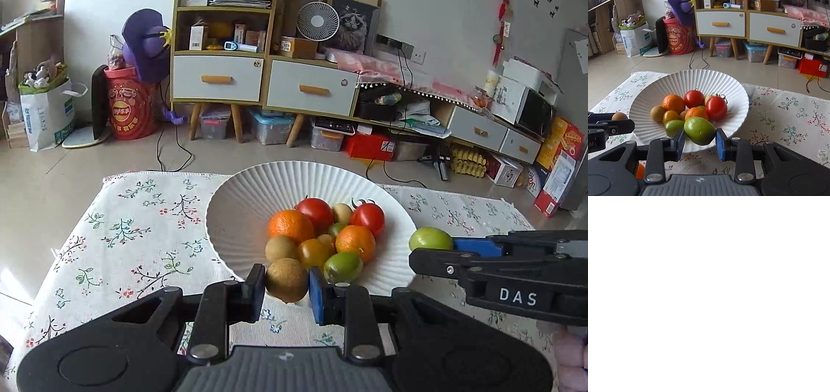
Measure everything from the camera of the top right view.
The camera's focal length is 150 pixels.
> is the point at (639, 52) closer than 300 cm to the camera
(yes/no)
yes
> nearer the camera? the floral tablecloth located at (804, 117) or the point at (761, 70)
That's the floral tablecloth located at (804, 117).
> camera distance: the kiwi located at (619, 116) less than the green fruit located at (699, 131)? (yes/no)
no
